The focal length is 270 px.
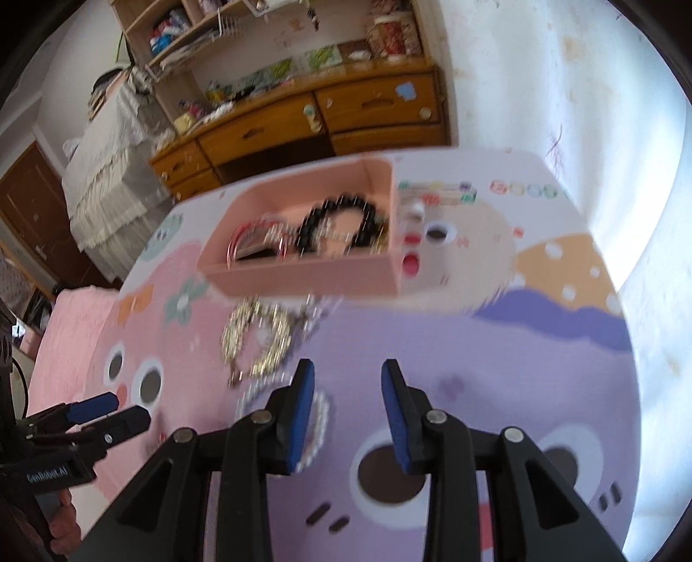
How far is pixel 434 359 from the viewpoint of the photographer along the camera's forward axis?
0.525 feet

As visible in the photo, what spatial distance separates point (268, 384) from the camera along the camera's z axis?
0.18 meters

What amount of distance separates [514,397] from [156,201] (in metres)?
1.46

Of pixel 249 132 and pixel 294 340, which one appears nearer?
pixel 294 340

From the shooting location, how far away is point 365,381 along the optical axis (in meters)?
0.17

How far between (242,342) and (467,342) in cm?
17.3

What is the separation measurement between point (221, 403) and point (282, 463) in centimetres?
14.7

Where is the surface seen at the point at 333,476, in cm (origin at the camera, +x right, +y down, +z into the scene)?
(-0.8, 10.8, 13.4)

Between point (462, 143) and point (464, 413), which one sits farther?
point (462, 143)

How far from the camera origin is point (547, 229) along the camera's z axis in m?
0.19

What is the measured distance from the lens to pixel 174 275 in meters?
0.30

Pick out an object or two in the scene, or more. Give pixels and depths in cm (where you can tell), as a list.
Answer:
- black bead bracelet [342, 221]
- gold sparkly chain [255, 342]
- pink box [312, 277]: 18.7 cm
- white pearl bracelet [318, 415]

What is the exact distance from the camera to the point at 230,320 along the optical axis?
0.22m

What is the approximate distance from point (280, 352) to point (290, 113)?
0.76 meters

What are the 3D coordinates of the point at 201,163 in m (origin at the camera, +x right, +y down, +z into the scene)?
(-0.576, -0.531, 0.834)

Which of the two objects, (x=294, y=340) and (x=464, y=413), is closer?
(x=464, y=413)

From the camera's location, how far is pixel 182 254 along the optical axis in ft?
1.07

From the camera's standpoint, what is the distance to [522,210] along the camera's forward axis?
206 millimetres
